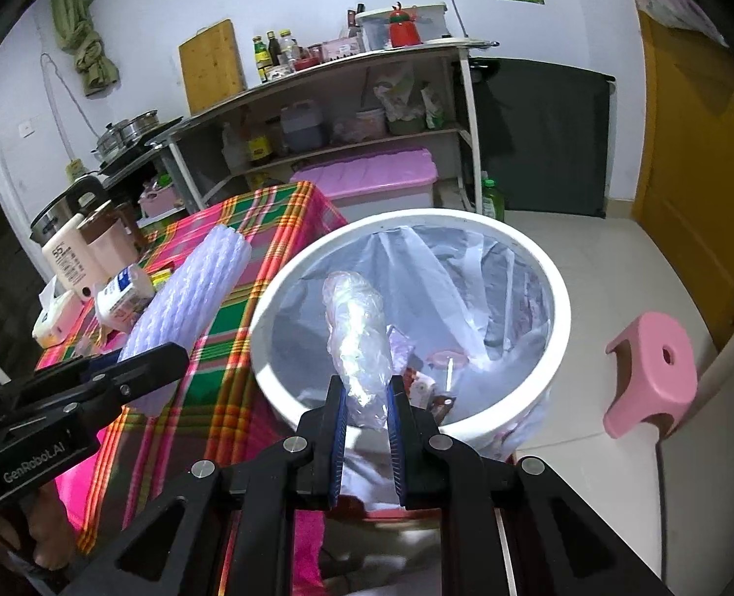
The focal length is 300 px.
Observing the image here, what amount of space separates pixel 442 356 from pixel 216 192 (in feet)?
3.825

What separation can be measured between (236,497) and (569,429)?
72.6 cm

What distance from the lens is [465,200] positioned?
1.207 m

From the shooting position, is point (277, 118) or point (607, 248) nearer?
point (607, 248)

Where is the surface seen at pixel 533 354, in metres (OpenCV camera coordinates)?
(0.123, 0.041, 0.197)

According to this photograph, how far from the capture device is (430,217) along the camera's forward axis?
0.969 feet

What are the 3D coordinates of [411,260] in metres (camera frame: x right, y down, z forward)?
(0.048, -0.040, 0.319)

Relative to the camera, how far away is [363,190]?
855 mm

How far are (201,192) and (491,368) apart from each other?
45.80 inches

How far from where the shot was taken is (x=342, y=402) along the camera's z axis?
9.9 centimetres

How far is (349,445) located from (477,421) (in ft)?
0.217

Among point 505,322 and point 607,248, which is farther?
point 607,248

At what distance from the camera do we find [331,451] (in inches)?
2.94

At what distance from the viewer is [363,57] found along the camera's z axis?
0.628 m

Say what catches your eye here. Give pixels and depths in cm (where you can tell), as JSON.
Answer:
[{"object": "pink stool", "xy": [651, 373]}, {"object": "crumpled clear plastic wrap", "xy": [358, 334]}, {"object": "white bin", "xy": [559, 319], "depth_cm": 16.5}]

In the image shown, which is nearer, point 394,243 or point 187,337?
point 187,337

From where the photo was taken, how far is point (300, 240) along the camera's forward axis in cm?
35.5

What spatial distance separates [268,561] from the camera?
3.8 cm
